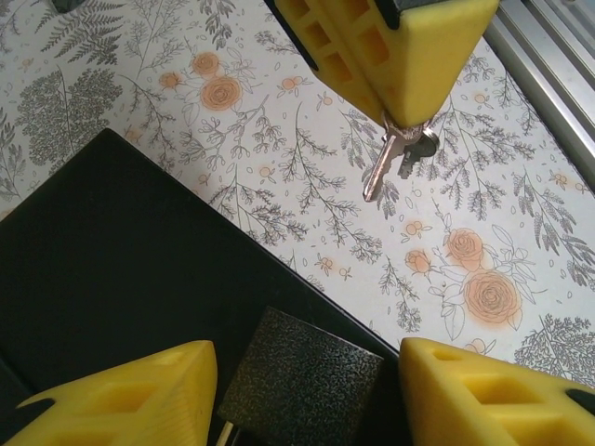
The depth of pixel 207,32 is 371 mm.
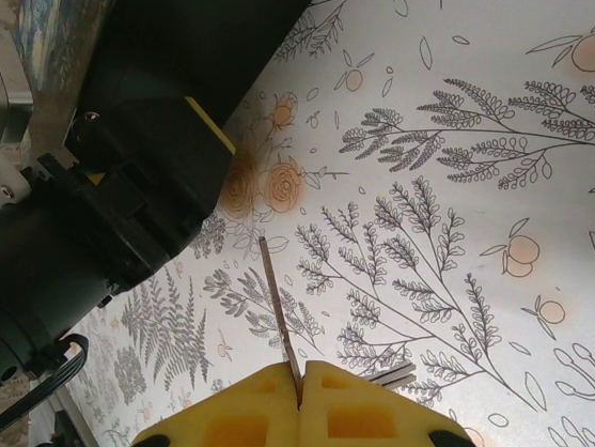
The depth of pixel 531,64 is 131 mm.
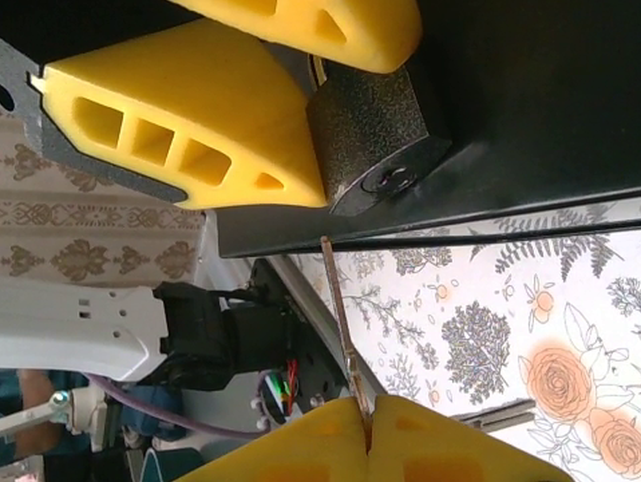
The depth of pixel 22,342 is 364 mm.
